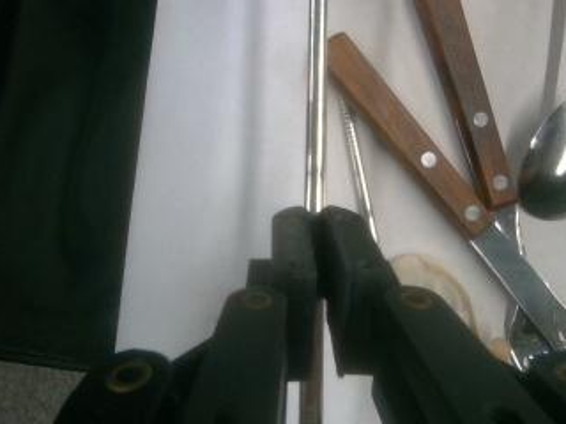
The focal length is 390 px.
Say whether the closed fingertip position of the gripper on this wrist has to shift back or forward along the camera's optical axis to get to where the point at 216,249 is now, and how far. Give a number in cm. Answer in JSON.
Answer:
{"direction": "forward", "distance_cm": 5.1}

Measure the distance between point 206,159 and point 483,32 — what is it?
0.13 m

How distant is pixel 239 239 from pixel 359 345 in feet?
0.31

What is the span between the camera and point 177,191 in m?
0.16

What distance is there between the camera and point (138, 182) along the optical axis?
162 mm

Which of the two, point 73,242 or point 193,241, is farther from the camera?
point 73,242

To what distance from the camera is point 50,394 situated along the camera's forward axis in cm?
83.0

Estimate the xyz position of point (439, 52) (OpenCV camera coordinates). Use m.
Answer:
(0.063, -0.065, 0.156)

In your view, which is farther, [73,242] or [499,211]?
[73,242]

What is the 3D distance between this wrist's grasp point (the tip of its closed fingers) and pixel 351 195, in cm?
5.7

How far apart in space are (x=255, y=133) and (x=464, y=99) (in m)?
0.09

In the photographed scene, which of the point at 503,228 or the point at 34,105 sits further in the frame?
the point at 34,105

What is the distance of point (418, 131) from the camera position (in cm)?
15.1

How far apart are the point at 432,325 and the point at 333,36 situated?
4.91 inches

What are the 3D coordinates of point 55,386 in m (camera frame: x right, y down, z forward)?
(-0.496, 0.380, 0.829)

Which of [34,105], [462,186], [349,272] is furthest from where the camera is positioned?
[34,105]

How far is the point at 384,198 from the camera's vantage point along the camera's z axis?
16.4cm

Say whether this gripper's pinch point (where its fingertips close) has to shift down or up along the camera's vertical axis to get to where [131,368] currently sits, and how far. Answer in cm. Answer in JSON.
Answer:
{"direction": "down", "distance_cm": 1.6}

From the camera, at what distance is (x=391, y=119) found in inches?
5.94

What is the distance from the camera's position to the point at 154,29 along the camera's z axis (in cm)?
16.1

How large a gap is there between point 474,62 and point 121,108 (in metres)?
0.20

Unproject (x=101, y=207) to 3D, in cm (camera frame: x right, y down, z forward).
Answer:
(-11.4, -0.3, 24.1)

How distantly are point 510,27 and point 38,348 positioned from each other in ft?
1.23

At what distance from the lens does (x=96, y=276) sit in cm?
25.5

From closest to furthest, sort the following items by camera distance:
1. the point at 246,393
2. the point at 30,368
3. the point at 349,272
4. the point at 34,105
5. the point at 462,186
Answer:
the point at 246,393
the point at 349,272
the point at 462,186
the point at 34,105
the point at 30,368

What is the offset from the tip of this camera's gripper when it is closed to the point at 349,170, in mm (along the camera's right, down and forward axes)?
(20, -24, 51)

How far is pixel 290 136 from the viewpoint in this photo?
6.42 inches
